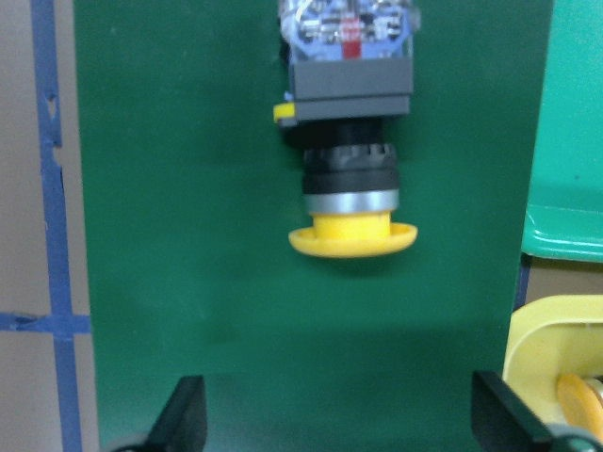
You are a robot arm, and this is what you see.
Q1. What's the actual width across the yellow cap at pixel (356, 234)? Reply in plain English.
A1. 0.5 inches wide.

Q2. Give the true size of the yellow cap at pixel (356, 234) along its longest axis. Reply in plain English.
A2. It's about 1.6 inches long.

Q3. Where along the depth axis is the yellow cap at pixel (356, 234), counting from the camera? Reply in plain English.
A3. I'd estimate 5.1 inches.

